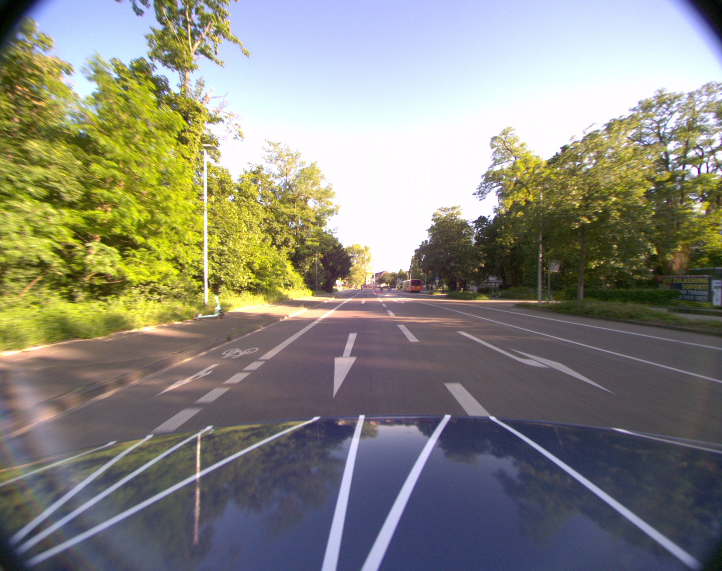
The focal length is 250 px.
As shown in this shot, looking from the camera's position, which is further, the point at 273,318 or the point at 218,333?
the point at 273,318

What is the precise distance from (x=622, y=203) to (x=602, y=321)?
5.88 meters

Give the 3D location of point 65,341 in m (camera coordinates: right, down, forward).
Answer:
(-7.67, 1.37, 6.55)

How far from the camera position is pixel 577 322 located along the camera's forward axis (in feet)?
39.9

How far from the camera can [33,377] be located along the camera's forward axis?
4584 millimetres

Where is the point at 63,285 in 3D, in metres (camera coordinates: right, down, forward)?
(-11.08, -0.09, 9.40)

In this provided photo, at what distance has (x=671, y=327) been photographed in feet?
33.0

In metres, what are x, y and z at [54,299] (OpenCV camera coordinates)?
(-10.53, 0.38, 8.67)

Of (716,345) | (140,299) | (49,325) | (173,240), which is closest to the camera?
(49,325)

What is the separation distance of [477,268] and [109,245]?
116ft

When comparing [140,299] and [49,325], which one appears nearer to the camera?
[49,325]

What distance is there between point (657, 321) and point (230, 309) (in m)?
20.7

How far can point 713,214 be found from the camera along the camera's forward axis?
85.7 ft

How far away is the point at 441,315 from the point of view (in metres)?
13.6

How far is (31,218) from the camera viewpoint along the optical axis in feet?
24.9

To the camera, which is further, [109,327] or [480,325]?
[480,325]

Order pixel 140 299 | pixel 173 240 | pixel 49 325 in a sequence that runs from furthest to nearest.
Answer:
pixel 173 240
pixel 140 299
pixel 49 325

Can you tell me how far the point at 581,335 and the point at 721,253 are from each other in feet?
101

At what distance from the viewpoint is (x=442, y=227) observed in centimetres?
3552

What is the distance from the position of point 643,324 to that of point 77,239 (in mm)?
22461

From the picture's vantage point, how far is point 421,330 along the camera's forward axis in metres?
9.33

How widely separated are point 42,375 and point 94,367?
26.0 inches

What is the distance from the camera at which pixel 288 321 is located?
1276 cm
